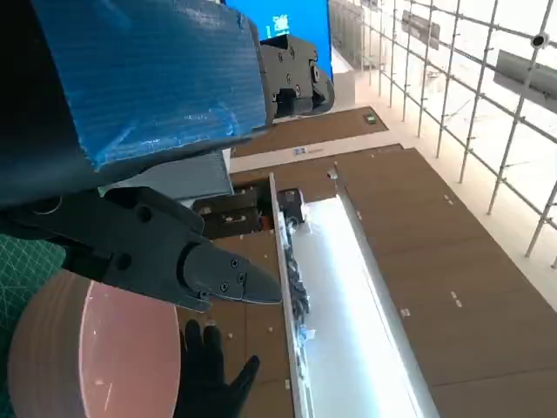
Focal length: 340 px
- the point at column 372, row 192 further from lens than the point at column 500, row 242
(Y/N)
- Y
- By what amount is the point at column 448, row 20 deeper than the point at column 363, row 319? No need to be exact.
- ~4 feet
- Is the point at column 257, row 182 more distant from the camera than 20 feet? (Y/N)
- N
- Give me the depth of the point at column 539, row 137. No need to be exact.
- ~8 feet
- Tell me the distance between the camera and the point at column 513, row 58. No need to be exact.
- ~9 feet
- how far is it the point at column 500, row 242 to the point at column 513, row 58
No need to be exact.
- ~5 feet
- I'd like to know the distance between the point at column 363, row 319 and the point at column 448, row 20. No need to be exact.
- ~10 feet
